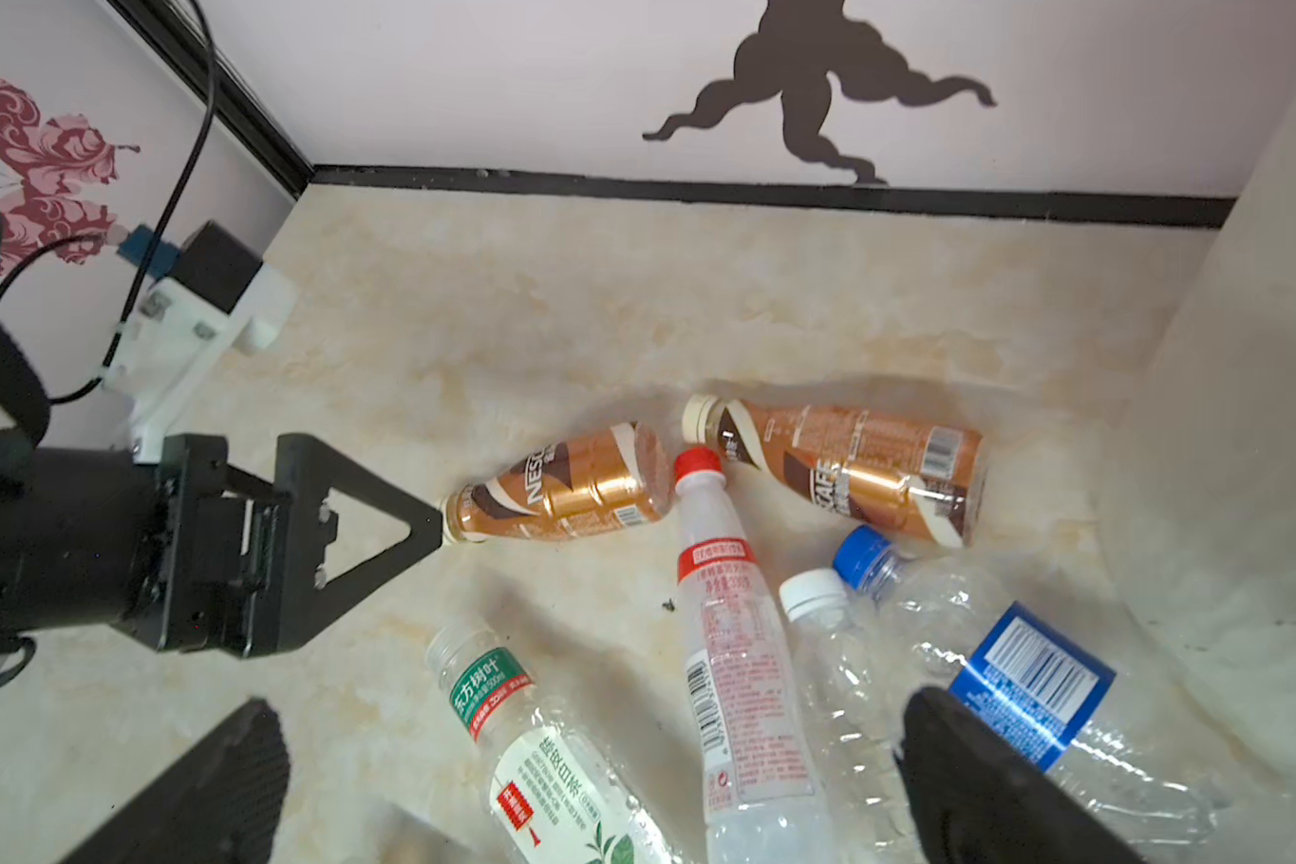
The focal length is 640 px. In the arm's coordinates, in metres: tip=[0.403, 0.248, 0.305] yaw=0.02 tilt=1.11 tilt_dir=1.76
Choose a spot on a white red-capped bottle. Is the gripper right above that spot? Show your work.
White red-capped bottle: at (772, 848)
Going straight down, the gripper lands at: (762, 799)
Offset right in the image ~ 0.002 m
Offset up in the image ~ -0.016 m
Image right, in the arm's axes = (cos(yaw), sin(yaw)) = (cos(0.02), sin(0.02)) = (1.000, 0.020)
Image up, in the arm's axes = (-sin(yaw), cos(yaw)) = (-0.020, 1.000)
Move = offset right * image right + offset up * image up = 0.002 * (1.000, 0.020) + (-0.016) * (-0.020, 1.000) = (0.002, -0.016) m
Goal = tip + move = (0.403, 0.248) + (0.002, -0.016) = (0.405, 0.232) m
Distance to move = sqrt(0.002**2 + (-0.016)**2) = 0.016 m
Lined up (within 0.02 m)? 0.016 < 0.02, so yes
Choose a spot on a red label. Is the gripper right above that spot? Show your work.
Red label: at (727, 547)
Going straight down, the gripper lands at: (762, 799)
Offset right in the image ~ -0.003 m
Offset up in the image ~ 0.108 m
Image right, in the arm's axes = (cos(yaw), sin(yaw)) = (cos(0.02), sin(0.02)) = (1.000, 0.020)
Image up, in the arm's axes = (-sin(yaw), cos(yaw)) = (-0.020, 1.000)
Move = offset right * image right + offset up * image up = -0.003 * (1.000, 0.020) + 0.108 * (-0.020, 1.000) = (-0.005, 0.108) m
Goal = tip + move = (0.403, 0.248) + (-0.005, 0.108) = (0.398, 0.356) m
Distance to move = sqrt((-0.005)**2 + 0.108**2) = 0.108 m
Lined up (within 0.02 m)? 0.108 >= 0.02, so no
